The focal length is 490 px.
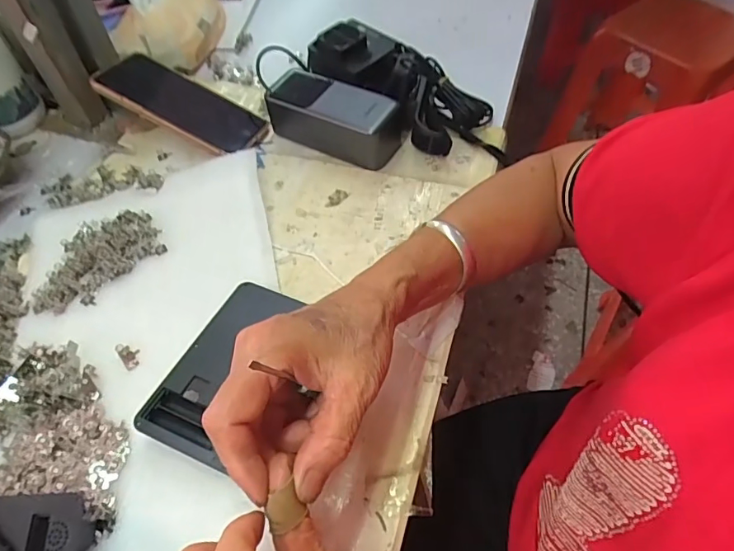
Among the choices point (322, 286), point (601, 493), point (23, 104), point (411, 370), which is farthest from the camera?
point (23, 104)

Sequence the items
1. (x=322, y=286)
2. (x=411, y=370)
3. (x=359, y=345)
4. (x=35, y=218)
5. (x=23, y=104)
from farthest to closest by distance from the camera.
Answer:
1. (x=23, y=104)
2. (x=35, y=218)
3. (x=322, y=286)
4. (x=411, y=370)
5. (x=359, y=345)

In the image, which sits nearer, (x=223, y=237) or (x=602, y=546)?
(x=602, y=546)

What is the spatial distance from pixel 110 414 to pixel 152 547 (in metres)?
0.093

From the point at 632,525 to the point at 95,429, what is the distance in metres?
0.331

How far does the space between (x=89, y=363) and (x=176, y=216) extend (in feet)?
0.462

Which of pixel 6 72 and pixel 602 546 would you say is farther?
pixel 6 72

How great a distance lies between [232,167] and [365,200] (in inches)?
5.01

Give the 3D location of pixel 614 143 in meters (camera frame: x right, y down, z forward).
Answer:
(0.163, -0.088, 0.324)

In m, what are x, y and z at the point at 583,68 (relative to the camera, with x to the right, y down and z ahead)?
(0.550, -0.526, 1.241)

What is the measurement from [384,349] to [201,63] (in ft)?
1.569

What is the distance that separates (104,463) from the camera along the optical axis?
31.5cm

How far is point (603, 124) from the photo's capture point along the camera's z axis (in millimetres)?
1706

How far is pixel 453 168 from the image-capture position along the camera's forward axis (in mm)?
469

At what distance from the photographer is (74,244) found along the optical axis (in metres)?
0.406

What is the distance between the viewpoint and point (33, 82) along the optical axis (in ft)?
1.676

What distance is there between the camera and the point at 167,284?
393 mm

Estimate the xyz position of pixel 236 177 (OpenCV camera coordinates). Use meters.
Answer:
(-0.119, -0.089, 0.439)

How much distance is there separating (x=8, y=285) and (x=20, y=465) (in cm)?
16.0

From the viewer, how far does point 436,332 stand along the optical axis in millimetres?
364

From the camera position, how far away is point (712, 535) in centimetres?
21.4

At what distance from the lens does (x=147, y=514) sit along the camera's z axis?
297 millimetres
